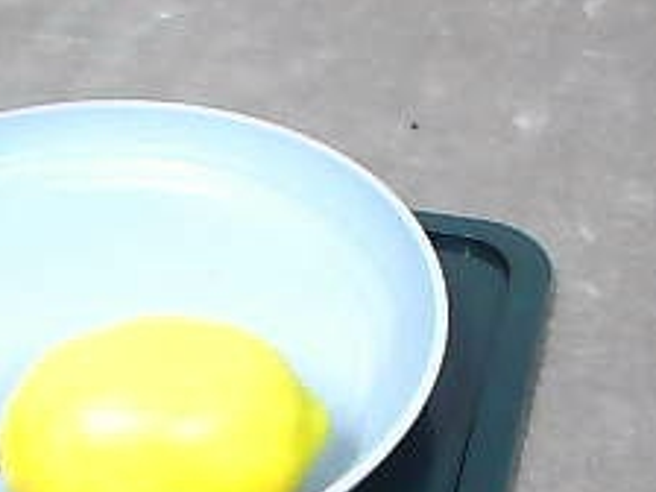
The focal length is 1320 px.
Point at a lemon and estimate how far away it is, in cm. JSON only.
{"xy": [156, 434], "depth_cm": 29.2}
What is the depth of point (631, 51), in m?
0.489
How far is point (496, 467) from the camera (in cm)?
34.6
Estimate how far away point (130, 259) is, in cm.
40.6
